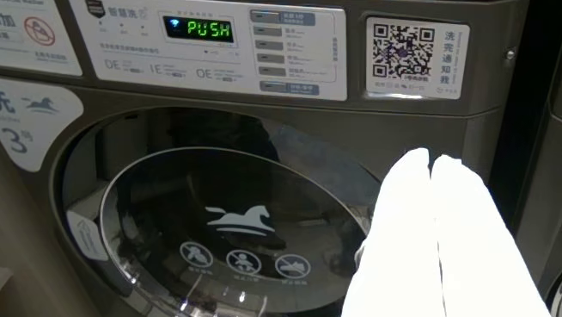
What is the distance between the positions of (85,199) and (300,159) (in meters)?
0.34

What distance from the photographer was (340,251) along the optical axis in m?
0.80

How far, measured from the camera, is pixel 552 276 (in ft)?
2.33

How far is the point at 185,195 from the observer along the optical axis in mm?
807

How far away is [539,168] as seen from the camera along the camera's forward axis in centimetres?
63.2

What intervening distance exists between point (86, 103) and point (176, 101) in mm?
117

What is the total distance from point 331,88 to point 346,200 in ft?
0.58

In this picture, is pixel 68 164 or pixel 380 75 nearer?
pixel 380 75

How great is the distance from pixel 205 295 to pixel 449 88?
1.829ft

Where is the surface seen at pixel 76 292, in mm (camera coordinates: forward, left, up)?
(1083, 366, -245)

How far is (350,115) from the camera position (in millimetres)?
622

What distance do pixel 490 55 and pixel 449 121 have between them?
0.285 feet

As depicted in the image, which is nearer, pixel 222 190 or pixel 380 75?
pixel 380 75

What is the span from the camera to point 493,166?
70.8 cm

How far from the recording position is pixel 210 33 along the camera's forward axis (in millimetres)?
595

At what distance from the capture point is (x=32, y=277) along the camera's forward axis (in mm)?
1051

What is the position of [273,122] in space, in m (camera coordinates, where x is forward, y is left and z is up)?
(0.660, 0.006, 0.040)

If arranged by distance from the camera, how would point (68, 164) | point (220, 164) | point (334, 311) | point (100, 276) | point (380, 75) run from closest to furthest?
point (380, 75), point (220, 164), point (68, 164), point (334, 311), point (100, 276)

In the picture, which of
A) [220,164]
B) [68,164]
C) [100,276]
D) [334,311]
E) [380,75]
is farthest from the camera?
[100,276]

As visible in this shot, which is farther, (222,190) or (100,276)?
(100,276)

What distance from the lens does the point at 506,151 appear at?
696 millimetres

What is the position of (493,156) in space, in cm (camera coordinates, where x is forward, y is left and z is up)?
(64.7, -25.3, 0.4)

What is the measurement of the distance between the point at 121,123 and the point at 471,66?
420 mm
